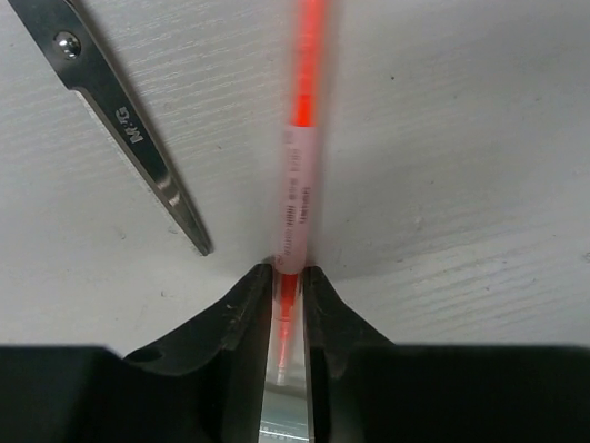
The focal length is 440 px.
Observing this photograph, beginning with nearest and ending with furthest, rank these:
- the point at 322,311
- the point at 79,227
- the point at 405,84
the point at 322,311 → the point at 405,84 → the point at 79,227

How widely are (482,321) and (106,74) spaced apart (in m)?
0.150

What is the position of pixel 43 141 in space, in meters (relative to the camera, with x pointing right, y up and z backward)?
(-0.073, 0.023, -0.127)

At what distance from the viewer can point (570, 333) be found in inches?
6.47

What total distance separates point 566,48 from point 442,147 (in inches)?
1.61

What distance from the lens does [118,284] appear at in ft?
0.494

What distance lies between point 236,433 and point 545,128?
117 millimetres

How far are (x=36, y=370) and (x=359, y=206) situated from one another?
0.370 ft

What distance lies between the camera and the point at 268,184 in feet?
0.438

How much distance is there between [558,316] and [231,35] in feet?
0.495

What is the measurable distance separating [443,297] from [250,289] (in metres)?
0.077

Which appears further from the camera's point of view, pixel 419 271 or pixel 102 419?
pixel 419 271

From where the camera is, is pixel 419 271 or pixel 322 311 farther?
pixel 419 271

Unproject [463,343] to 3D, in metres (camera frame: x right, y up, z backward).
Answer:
(0.068, -0.049, -0.172)

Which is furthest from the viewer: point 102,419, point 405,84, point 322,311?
point 405,84

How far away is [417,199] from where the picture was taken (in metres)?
0.137

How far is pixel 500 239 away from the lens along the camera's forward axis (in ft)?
0.473

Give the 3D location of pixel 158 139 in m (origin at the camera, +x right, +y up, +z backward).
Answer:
(-0.040, 0.024, -0.127)

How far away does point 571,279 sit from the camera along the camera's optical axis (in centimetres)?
15.2

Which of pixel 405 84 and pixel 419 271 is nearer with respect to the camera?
pixel 405 84

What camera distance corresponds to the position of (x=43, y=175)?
13.1cm

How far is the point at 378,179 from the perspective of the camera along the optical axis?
13.3 centimetres

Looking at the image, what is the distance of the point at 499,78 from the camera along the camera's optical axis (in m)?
0.119
